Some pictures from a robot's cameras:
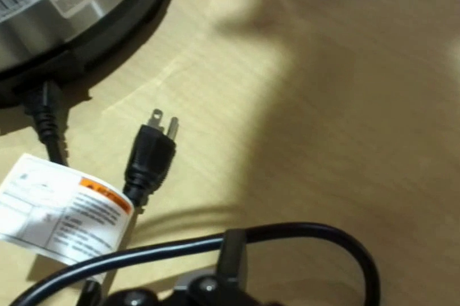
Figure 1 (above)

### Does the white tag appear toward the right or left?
left

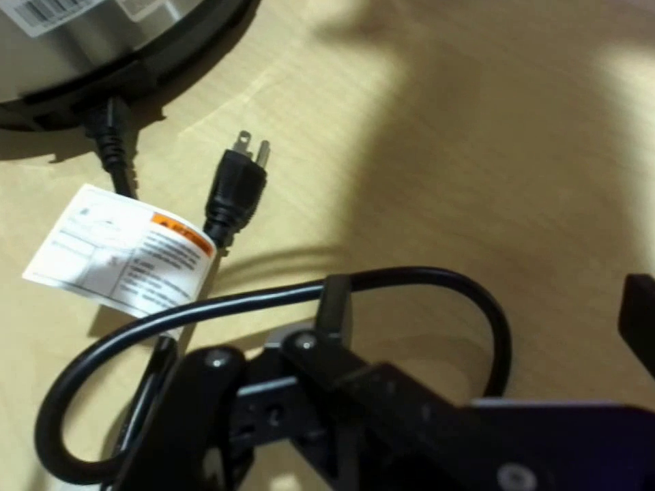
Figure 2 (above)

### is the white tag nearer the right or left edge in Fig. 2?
left

